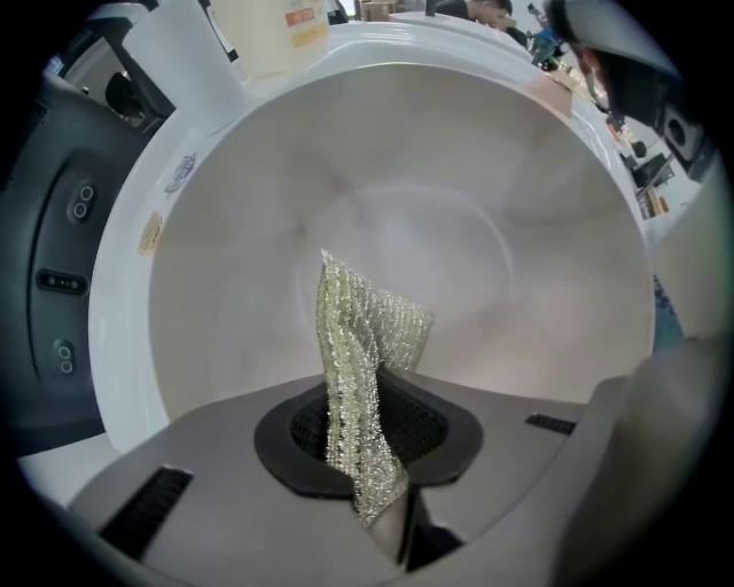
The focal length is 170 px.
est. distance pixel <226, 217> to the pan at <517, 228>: 0.268 m
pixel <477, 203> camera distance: 0.144 m
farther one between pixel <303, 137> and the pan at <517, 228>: the pan at <517, 228>
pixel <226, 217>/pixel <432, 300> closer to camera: pixel <226, 217>
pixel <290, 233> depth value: 0.145 m
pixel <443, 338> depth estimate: 0.137 m
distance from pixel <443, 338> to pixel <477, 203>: 0.136 m
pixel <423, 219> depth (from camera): 0.151 m
